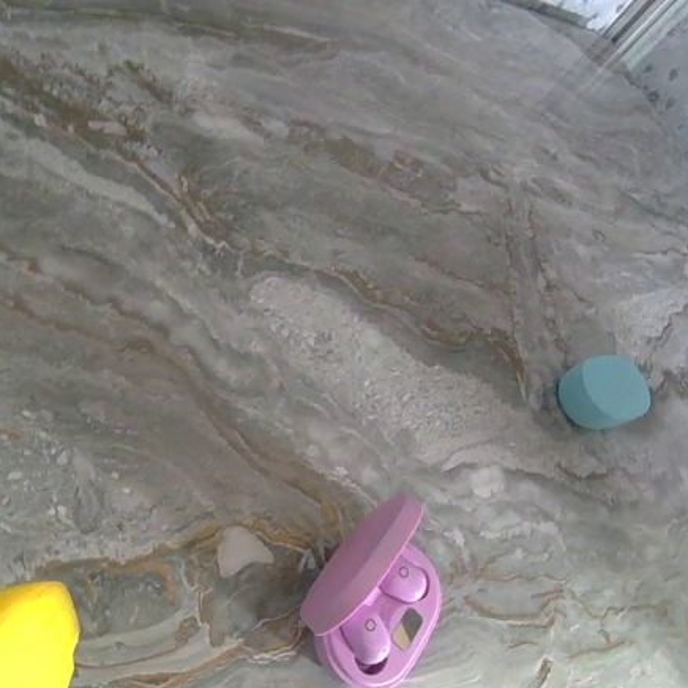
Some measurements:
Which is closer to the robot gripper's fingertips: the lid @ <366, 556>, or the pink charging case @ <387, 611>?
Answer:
The lid
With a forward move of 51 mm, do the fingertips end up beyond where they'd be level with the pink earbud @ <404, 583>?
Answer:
No
